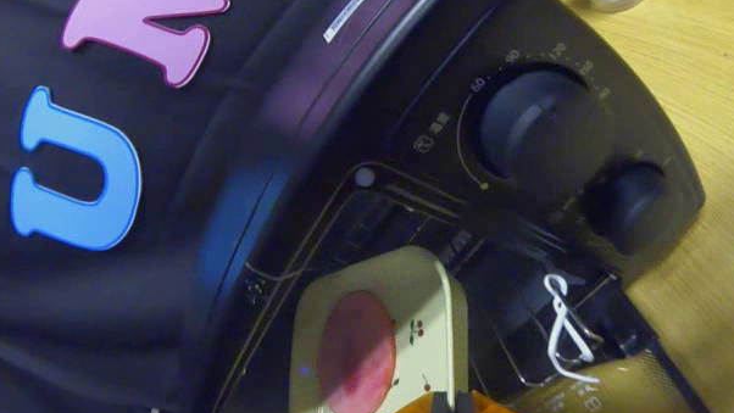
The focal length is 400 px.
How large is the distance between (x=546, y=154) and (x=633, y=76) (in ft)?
0.14

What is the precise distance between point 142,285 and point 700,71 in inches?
37.40

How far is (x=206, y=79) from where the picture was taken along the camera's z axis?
0.59 meters

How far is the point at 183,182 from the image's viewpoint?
672mm

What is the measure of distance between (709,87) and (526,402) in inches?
11.06

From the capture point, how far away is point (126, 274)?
2.384ft

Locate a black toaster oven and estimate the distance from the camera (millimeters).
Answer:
[415,149], 100 millimeters

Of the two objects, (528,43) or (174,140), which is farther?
(174,140)

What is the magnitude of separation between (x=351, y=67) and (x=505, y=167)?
1.94 inches

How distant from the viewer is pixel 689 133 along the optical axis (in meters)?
0.19

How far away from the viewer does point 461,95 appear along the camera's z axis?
92mm

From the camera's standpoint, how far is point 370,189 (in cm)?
10.6

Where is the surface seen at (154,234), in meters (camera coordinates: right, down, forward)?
(-0.423, 0.052, 0.705)

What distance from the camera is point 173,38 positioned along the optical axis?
0.55 meters

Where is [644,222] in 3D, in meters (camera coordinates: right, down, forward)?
(0.097, 0.005, 0.117)

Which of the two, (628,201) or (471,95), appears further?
(628,201)

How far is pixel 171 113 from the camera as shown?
610mm

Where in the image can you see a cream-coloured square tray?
(378,356)

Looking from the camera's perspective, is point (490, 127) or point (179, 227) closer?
point (490, 127)
